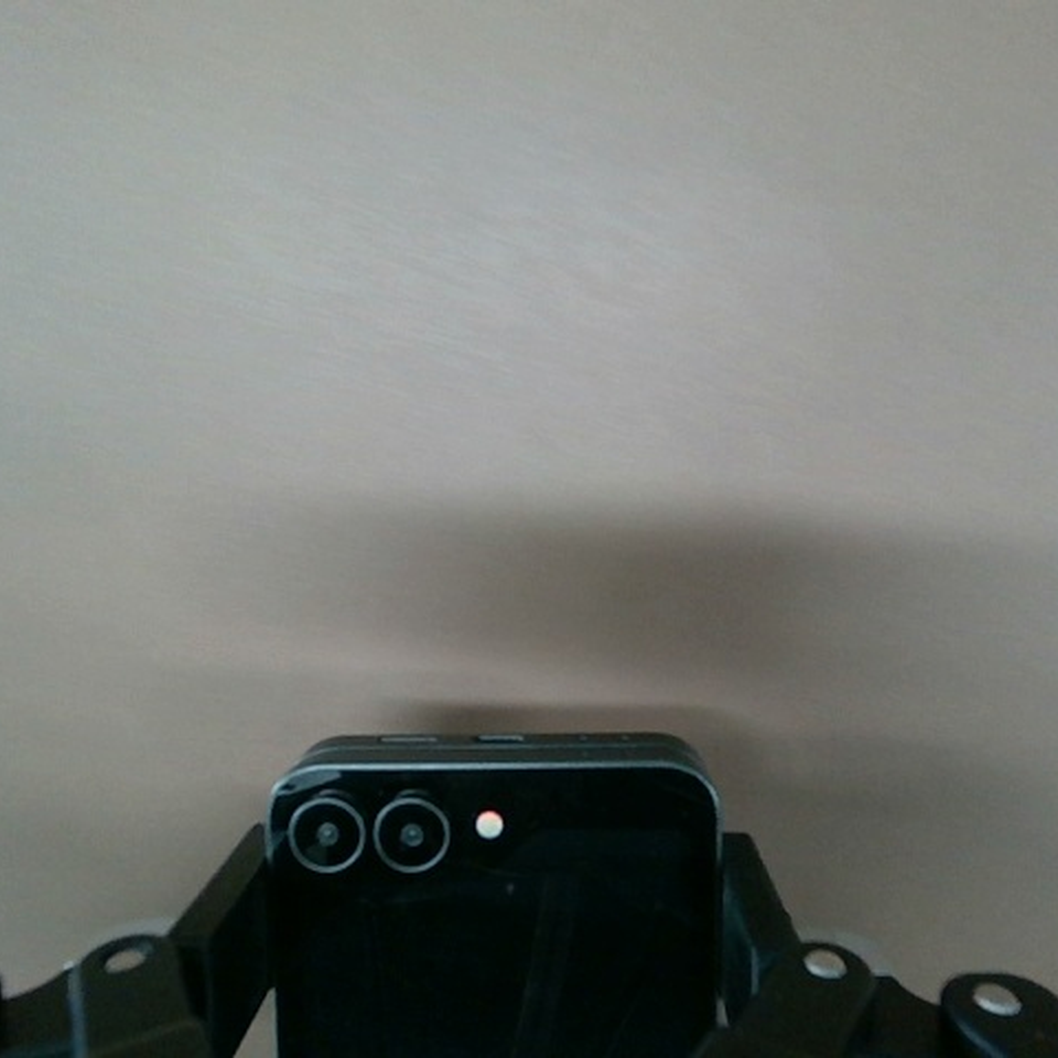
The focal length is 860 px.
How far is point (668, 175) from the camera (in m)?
0.176
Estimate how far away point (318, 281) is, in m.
0.183
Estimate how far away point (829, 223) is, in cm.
17.6
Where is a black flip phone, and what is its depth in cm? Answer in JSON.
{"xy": [488, 893], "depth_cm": 13.1}
